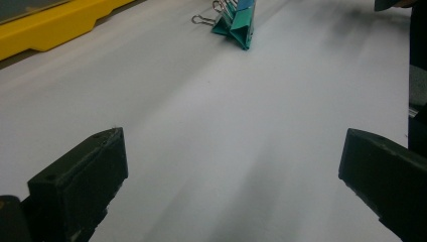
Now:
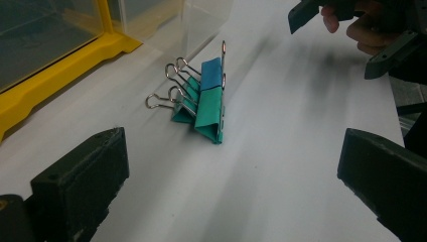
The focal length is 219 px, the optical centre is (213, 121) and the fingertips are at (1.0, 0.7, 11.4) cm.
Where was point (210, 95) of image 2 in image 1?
[244, 11]
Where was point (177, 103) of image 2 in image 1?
[218, 12]
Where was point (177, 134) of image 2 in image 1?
[213, 41]
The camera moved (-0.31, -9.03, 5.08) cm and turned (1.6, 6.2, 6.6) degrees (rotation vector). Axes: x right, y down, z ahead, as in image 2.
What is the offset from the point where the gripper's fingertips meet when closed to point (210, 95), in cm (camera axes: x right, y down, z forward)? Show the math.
Same point in image 1: (244, 11)
Lens distortion: small
Corrected for the turn = (244, 11) rotated by (-1.6, -6.2, -6.6) degrees = (208, 18)
Parallax in y = 18 - 95 = -77 px
Pixels from centre = 18 - 121 = -103 px
Depth = (focal length · move down - pixels from centre · move ahead) / parallax = (219 · (-9.03) - (-103) · 5.08) / (-77) = (-1977.57 - (-523.24)) / (-77) = -1454.33 / (-77) = 18.9 cm
Right of the camera = (x - centre x) · depth / focal length = (210 - 213) · 18.9 / 219 = -0.3 cm
Down from the camera = (y - centre y) · depth / focal length = (95 - 121) · 18.9 / 219 = -2.2 cm
From the fingertips = (right, down, depth) - fingertips = (-0.3, -2.2, 18.9) - (1.0, 0.7, 11.4) = (-1.3, -2.9, 7.5) cm
Is that point where the fingertips would close? no
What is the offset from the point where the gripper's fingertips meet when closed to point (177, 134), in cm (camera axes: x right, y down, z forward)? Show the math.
Same point in image 1: (213, 41)
Lens distortion: small
Corrected for the turn = (213, 41) rotated by (-1.6, -6.2, -6.6) degrees = (181, 49)
Parallax in y = 49 - 134 = -85 px
Pixels from centre = 49 - 121 = -72 px
Depth = (focal length · move down - pixels from centre · move ahead) / parallax = (219 · (-9.03) - (-72) · 5.08) / (-85) = (-1977.57 - (-365.76)) / (-85) = -1611.81 / (-85) = 19.0 cm
Right of the camera = (x - centre x) · depth / focal length = (177 - 213) · 19.0 / 219 = -3.1 cm
Down from the camera = (y - centre y) · depth / focal length = (134 - 121) · 19.0 / 219 = 1.1 cm
From the fingertips = (right, down, depth) - fingertips = (-3.1, 1.1, 19.0) - (1.0, 0.7, 11.4) = (-4.1, 0.4, 7.6) cm
Is that point where the fingertips would close? no
